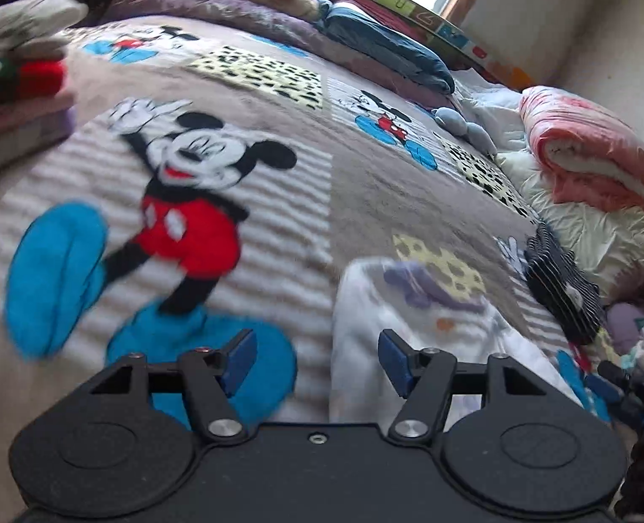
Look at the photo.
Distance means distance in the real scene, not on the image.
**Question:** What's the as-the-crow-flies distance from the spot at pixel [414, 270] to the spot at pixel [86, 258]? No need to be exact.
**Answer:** About 0.25 meters.

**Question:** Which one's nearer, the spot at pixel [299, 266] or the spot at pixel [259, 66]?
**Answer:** The spot at pixel [299, 266] is the nearer one.

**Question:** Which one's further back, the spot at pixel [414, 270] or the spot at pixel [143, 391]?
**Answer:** Probably the spot at pixel [414, 270].

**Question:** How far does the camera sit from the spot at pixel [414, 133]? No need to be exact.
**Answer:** It's about 0.66 meters away.

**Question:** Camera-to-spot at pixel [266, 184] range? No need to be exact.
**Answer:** The depth is 0.29 meters.

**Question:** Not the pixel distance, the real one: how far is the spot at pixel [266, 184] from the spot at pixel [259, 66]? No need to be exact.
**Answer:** It comes to 0.46 meters.

